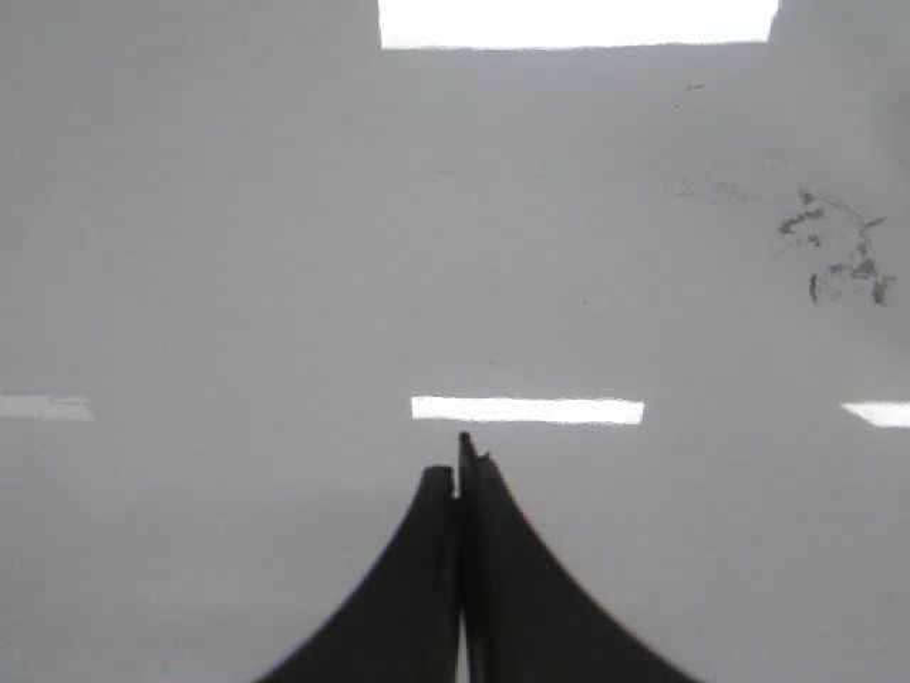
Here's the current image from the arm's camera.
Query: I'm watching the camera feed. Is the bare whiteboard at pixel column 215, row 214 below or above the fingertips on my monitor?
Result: Above
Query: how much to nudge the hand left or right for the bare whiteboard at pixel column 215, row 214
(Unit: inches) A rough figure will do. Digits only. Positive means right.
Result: -5
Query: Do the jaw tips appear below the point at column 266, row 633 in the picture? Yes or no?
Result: No
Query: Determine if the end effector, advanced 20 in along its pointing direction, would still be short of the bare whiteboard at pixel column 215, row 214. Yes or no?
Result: No
